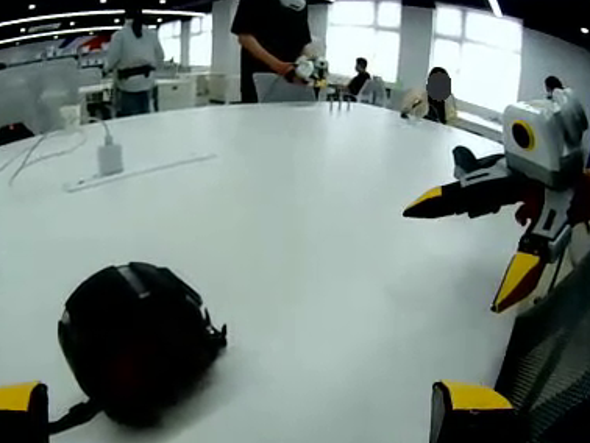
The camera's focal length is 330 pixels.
Q1. Need depth of the spot at (x=208, y=33) from the camera. Answer in centimetres.
A1. 577.9 cm

Q2. Need depth of the spot at (x=58, y=259) from the camera. Answer in centimetres.
A2. 28.8 cm

Q3. Need depth of the spot at (x=298, y=142) from the camera. Answer in centimetres.
A3. 82.5 cm

Q4. Need depth of the spot at (x=35, y=75) from the camera. Answer in centimetres.
A4. 80.4 cm

Q5. Need depth of the spot at (x=247, y=284) from the camera. Answer in centimetres.
A5. 30.1 cm

Q6. Need depth of the spot at (x=486, y=0) from the camera. Answer in centimetres.
A6. 346.3 cm

Q7. How far does the spot at (x=58, y=259) sit from the spot at (x=35, y=75), in centimetres?
A7. 99.7 cm

Q8. From where this photo was taken, how far away is the spot at (x=355, y=228), in centimetres?
A8. 43.1 cm

